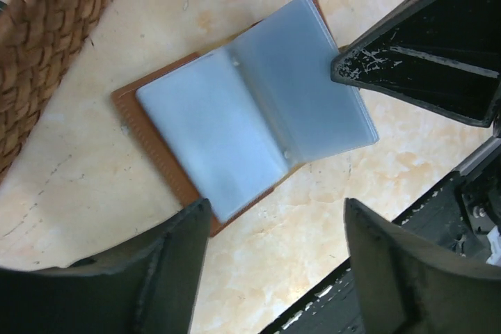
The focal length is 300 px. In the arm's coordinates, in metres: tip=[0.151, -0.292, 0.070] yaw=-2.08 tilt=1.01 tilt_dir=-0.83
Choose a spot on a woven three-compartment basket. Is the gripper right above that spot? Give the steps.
Woven three-compartment basket: pixel (28, 49)
Going straight down, the gripper lands at: (239, 201)
Offset right in the picture ≈ -0.100 m
Offset up in the picture ≈ 0.059 m
Picture right, in the arm's axes = (cos(yaw), sin(yaw)) = (cos(-2.08), sin(-2.08)) = (-0.487, -0.873)
Picture up, in the arm's axes = (-sin(yaw), cos(yaw)) = (0.873, -0.487)
Move = offset right × picture right + offset up × picture up = -0.100 × (-0.487, -0.873) + 0.059 × (0.873, -0.487) = (0.100, 0.059) m
Goal = tip + move = (0.151, -0.292) + (0.100, 0.059) = (0.251, -0.233) m
Length of the move = √(0.100² + 0.059²) = 0.116 m
Lined up (within 0.02 m)? 0.116 ≥ 0.02, so no
